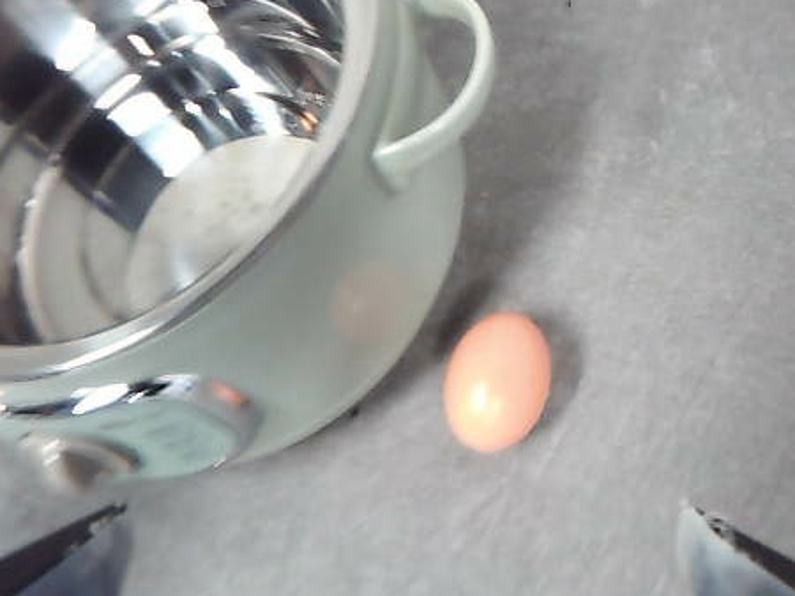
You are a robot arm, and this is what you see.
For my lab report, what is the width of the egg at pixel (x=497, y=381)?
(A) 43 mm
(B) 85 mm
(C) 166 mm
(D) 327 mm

A

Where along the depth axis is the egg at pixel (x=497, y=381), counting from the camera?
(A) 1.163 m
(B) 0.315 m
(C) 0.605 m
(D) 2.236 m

B

